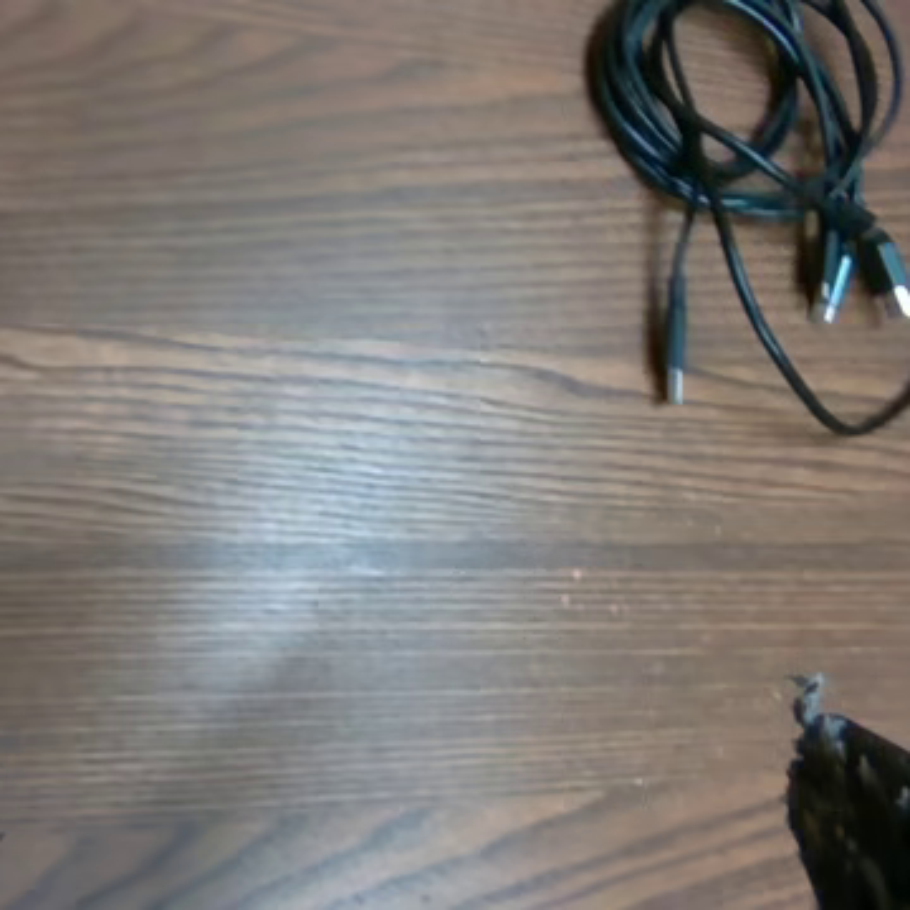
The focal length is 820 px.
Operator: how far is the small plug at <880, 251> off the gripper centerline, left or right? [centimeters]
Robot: Approximately 20.2 centimeters right.
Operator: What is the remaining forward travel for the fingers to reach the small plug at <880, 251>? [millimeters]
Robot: 277 millimeters forward.
